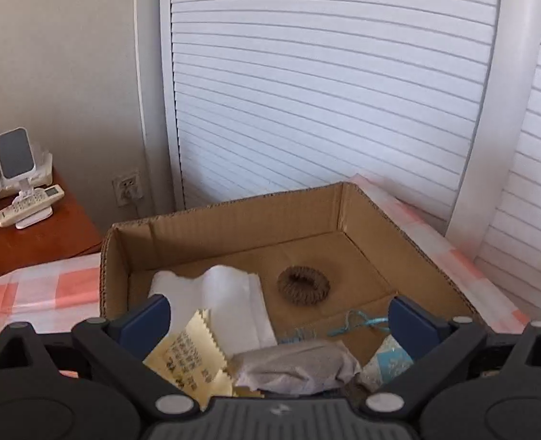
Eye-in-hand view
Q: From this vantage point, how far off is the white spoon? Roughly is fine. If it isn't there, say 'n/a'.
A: n/a
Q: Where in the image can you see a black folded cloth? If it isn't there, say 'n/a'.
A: n/a
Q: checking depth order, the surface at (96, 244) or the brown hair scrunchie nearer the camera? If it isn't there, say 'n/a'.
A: The brown hair scrunchie
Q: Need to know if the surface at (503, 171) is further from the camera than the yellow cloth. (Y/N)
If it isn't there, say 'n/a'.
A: Y
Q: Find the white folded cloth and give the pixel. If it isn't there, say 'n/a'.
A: (231, 300)
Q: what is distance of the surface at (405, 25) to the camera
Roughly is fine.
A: Approx. 387 millimetres
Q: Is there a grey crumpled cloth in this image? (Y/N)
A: Y
